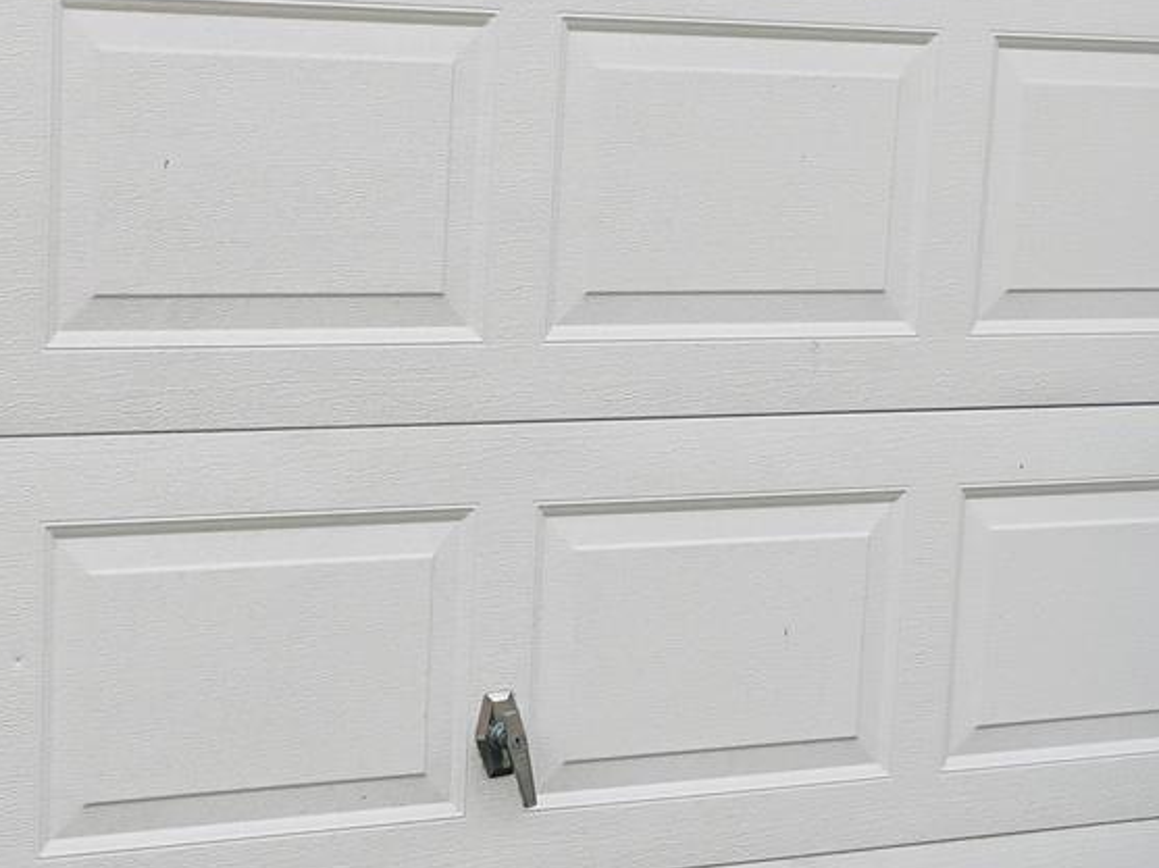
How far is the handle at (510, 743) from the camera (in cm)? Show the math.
Endpoints: (506, 692), (528, 810)
Real span ≈ 13.4 cm
Apparent span = √((528 - 506)² + (810 - 692)²) = 120 px
Focal length ≈ 2590 px
Distance = focal length × real span / apparent span = 2590 × 13.4 / 120 = 289.2 cm
